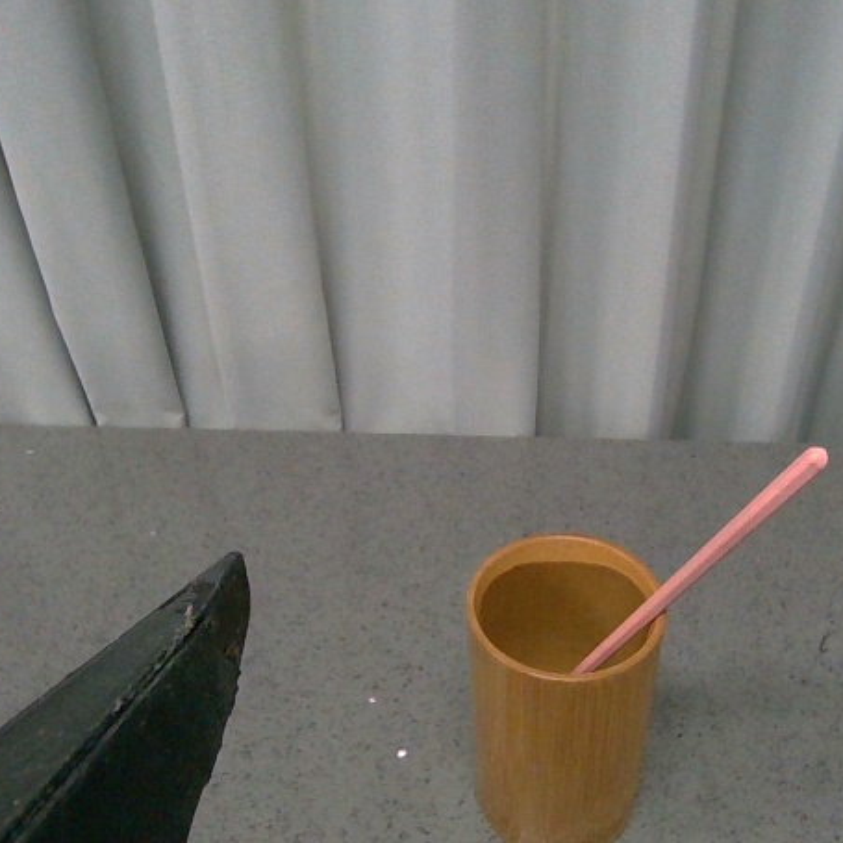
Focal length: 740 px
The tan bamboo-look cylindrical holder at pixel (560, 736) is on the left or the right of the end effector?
right
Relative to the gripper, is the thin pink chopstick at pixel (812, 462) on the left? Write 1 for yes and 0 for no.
0
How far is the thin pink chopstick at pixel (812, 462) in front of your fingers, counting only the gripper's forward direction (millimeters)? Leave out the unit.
128
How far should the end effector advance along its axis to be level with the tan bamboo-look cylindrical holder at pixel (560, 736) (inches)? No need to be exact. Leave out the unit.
4
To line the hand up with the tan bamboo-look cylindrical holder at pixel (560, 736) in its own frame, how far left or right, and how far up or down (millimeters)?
right by 25, then down by 189
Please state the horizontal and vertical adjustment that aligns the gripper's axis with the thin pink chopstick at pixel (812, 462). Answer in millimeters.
right by 104, then down by 69
